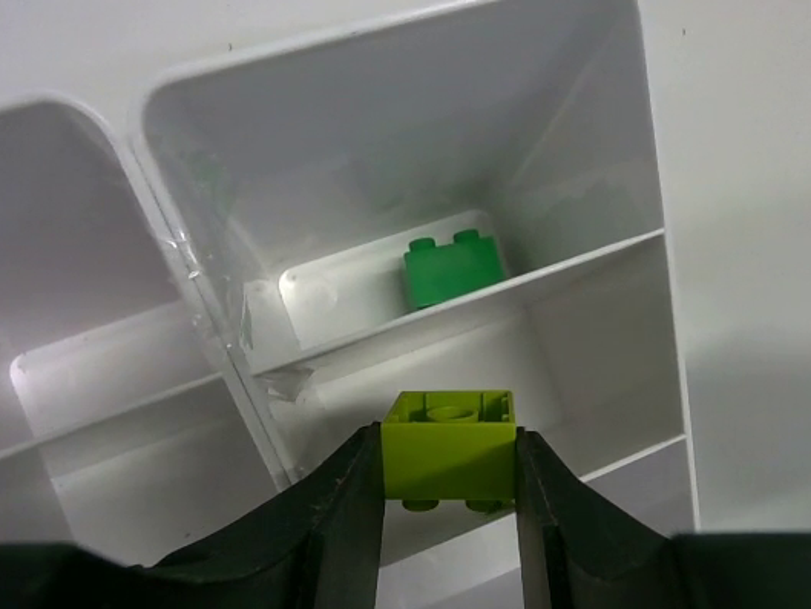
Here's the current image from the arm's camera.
After a quarter turn clockwise of the image, which of the lime-green lego at (449,437) or the dark green lego at (449,269) lies closer to the left edge?
[a] the dark green lego [b] the lime-green lego
b
Someone ordered these by distance from the lens, farthest first: the dark green lego at (449,269), then the lime-green lego at (449,437). Is that correct or wrong?
[a] correct [b] wrong
a
